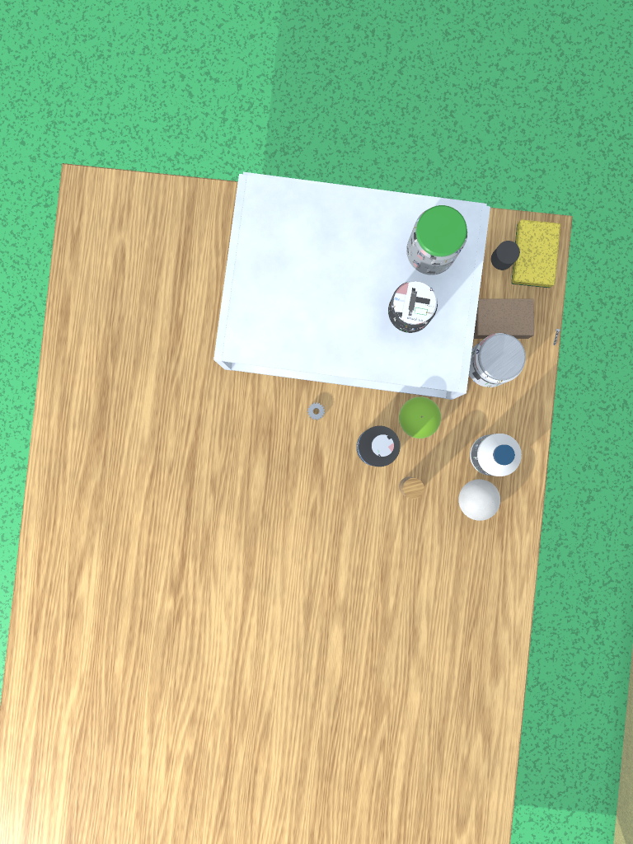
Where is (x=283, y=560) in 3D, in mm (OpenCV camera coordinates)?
(-53, 218, 1726)

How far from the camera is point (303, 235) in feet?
5.144

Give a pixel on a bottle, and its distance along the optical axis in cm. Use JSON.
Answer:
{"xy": [378, 446], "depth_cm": 149.9}

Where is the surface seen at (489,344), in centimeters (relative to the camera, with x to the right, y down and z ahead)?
(25.4, -11.4, 160.3)

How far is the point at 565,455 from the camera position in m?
2.388

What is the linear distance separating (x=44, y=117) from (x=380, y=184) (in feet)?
2.488

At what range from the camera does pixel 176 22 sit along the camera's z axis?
2.425m

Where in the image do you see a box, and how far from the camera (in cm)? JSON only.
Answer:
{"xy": [504, 317], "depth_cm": 168.5}

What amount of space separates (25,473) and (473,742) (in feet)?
3.878

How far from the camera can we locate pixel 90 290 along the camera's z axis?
174.2cm

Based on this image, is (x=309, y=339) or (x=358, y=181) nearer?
(x=309, y=339)

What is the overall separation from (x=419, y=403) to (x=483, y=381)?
102 mm

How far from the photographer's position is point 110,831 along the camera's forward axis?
171.4 centimetres

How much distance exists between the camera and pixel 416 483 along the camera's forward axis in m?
1.639

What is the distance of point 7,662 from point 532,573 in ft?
2.751

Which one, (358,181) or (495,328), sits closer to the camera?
(495,328)

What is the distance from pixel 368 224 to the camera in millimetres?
1568

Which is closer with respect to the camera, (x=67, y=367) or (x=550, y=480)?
(x=67, y=367)

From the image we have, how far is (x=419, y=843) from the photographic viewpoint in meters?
1.710
